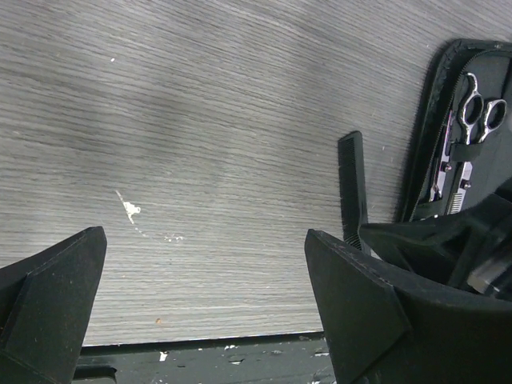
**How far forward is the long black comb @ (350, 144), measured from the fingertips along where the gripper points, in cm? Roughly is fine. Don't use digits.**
Eleven centimetres.

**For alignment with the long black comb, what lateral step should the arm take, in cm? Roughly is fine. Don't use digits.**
Right eleven centimetres.

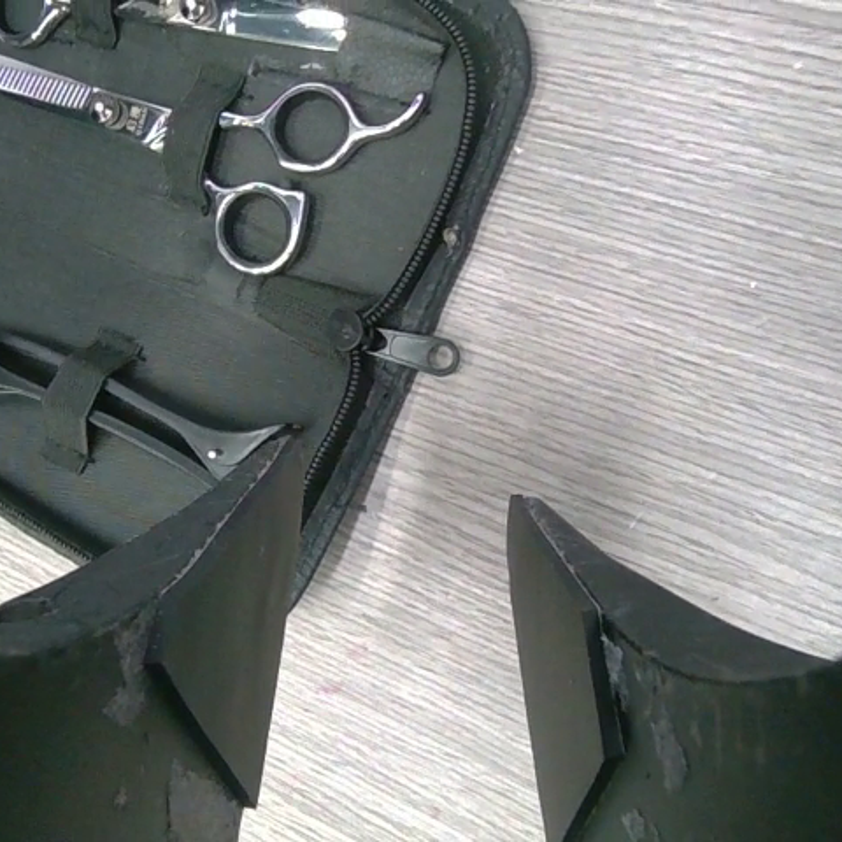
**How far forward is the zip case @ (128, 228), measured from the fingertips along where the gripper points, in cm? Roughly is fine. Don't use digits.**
Eleven centimetres.

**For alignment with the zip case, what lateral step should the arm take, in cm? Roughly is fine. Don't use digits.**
Left eight centimetres.

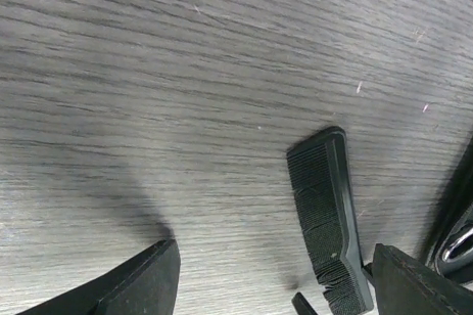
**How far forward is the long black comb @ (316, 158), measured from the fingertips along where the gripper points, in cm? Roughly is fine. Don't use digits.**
Two centimetres.

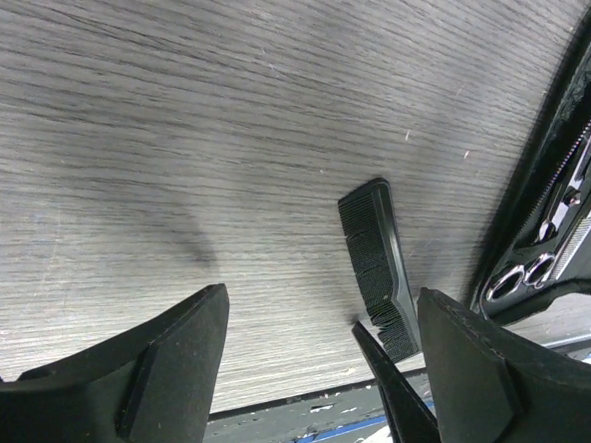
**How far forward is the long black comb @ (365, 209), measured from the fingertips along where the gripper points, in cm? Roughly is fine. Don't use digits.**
Three centimetres.

